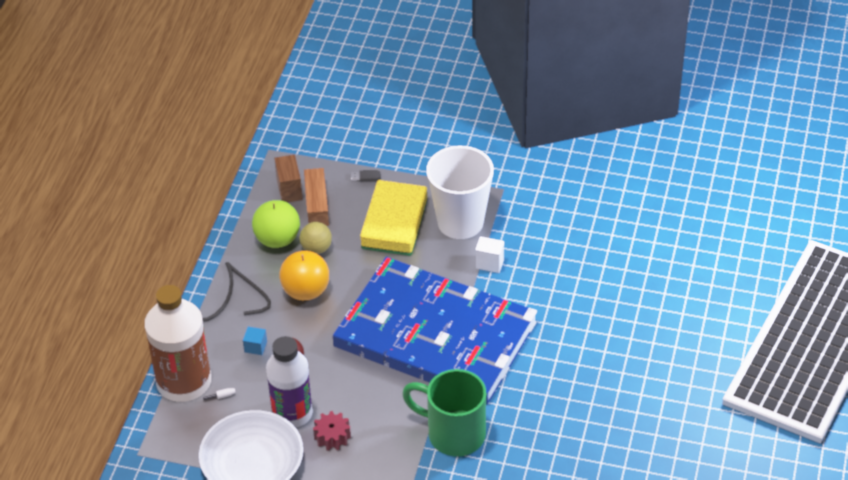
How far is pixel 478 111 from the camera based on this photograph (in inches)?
109.90

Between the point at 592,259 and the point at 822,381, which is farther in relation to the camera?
the point at 592,259

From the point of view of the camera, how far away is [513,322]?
2494 millimetres

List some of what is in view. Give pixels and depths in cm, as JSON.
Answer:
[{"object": "block", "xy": [288, 178], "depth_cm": 264.7}, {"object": "cup", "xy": [460, 189], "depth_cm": 264.2}]

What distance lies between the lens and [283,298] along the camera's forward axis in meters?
2.56

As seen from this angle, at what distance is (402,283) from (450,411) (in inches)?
8.12

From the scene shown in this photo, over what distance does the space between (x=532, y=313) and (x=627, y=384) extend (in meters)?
0.15

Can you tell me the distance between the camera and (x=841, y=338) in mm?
2474

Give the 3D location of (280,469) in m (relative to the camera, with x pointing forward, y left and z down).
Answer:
(2.367, 0.174, 0.279)

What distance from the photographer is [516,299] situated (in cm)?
255.1

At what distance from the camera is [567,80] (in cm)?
266.3

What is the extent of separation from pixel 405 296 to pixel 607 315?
263 millimetres

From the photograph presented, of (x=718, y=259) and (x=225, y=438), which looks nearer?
(x=225, y=438)

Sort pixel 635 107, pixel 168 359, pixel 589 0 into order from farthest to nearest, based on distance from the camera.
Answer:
pixel 635 107 → pixel 589 0 → pixel 168 359

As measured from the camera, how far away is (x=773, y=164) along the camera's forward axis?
2.71 m

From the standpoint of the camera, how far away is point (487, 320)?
2498 millimetres

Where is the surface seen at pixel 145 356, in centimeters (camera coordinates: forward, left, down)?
(351.9, 50.2, 21.0)

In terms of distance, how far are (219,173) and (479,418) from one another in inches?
62.69
